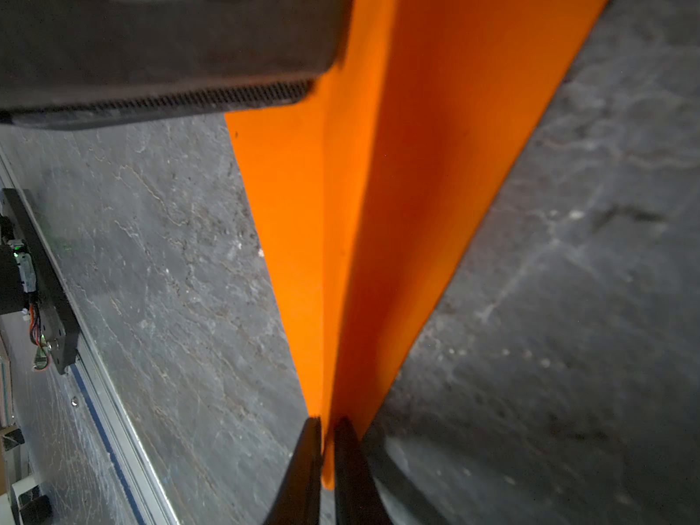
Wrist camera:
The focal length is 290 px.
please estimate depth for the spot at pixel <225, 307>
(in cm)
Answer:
I'd estimate 12.2 cm.
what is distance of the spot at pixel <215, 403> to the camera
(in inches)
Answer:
Its depth is about 5.4 in.
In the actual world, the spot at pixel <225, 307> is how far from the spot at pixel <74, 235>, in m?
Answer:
Around 0.190 m, point to point.
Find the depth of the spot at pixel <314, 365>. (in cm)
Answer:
Estimated at 9.7 cm.
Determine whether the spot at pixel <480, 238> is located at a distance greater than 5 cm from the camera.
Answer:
Yep
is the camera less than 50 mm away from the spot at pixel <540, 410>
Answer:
Nope
